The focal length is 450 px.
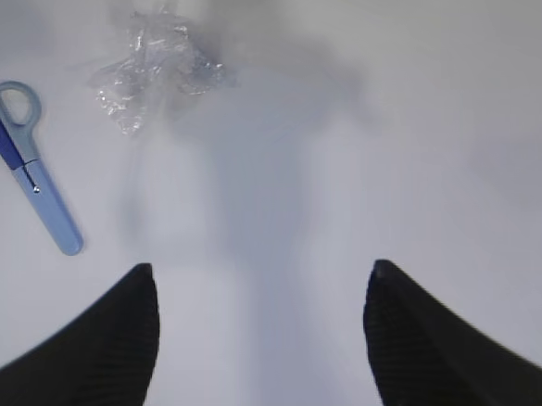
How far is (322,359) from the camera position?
0.35 metres

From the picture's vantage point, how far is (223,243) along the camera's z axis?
1.095 feet

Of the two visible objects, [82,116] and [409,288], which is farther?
[82,116]

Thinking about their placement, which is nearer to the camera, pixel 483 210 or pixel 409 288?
pixel 409 288

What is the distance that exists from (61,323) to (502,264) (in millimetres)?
333

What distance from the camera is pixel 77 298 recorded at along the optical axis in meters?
0.32

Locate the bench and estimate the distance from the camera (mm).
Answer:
(384, 113), 344 mm

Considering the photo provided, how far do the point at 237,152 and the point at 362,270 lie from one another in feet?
0.43

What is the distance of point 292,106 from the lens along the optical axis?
1.095 ft

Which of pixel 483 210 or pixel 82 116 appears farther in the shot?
pixel 483 210

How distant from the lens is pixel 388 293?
102 mm

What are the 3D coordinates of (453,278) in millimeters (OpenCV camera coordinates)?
(142, 58, 361)

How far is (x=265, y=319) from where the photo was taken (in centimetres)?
34.2

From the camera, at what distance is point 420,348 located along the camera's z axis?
0.288 ft

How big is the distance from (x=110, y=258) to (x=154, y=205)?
0.156 feet

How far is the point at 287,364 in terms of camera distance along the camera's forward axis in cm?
34.7

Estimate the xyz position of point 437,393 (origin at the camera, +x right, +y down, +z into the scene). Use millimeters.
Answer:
(28, 32, 80)

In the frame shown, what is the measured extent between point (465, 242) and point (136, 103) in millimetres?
270
